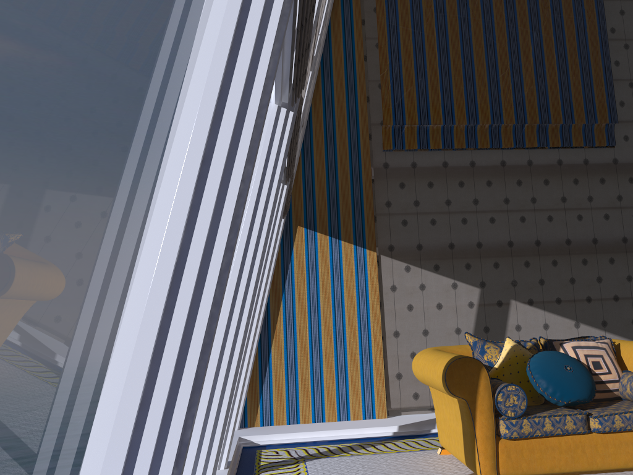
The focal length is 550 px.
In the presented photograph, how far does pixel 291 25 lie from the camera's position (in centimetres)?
201

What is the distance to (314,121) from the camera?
590 cm

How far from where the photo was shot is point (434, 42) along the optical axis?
238 inches

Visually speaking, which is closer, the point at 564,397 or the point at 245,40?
the point at 245,40

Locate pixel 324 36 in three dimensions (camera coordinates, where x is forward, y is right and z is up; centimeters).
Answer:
(595, -5, 224)

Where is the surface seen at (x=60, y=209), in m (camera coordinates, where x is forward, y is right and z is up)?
(20.42, -9.98, 1.24)

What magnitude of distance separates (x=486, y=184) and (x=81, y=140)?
19206 mm

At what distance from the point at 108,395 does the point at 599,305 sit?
200 inches

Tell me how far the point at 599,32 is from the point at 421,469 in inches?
206

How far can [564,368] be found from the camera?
3743 mm

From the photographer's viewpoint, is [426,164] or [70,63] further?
[70,63]

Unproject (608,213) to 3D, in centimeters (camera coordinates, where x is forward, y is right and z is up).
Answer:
(611, 312, 34)

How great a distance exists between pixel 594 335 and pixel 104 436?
5.01m

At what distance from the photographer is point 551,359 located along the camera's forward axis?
3.82 m

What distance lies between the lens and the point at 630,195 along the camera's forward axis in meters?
6.17

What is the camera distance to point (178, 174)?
3.43 metres

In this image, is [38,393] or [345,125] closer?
[345,125]

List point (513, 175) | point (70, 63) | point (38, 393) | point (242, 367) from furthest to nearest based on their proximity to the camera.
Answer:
point (70, 63)
point (38, 393)
point (513, 175)
point (242, 367)

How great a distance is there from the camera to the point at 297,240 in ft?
18.7

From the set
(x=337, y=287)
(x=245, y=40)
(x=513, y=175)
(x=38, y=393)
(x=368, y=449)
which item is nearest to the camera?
(x=245, y=40)

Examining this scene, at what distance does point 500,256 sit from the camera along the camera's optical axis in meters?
5.92

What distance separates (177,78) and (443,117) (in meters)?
18.2

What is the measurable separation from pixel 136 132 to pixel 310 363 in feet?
60.1
